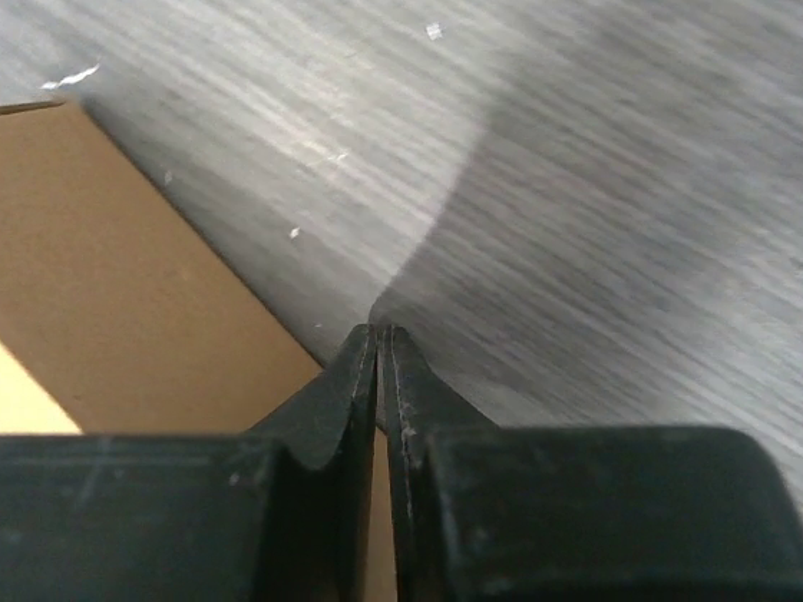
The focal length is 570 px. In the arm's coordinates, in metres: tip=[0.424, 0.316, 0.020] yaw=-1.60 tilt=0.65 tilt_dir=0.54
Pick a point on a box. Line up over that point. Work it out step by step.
Box: at (86, 314)
Where the gripper would land: (380, 326)
Offset right in the image ≈ -0.048 m
Offset up in the image ≈ 0.017 m
Image right, in the arm's axes = (cos(yaw), sin(yaw)) = (cos(-1.60), sin(-1.60)) = (-0.029, -1.000)
Image up, in the arm's axes = (-sin(yaw), cos(yaw)) = (1.000, -0.029)
Move = offset right × image right + offset up × image up = -0.048 × (-0.029, -1.000) + 0.017 × (1.000, -0.029) = (0.018, 0.048) m
Target = tip + move = (0.424, 0.316) + (0.018, 0.048) = (0.442, 0.364) m
Length of the move = √(0.018² + 0.048²) = 0.051 m
Lined up before moving (within 0.02 m)? 0.051 ≥ 0.02, so no
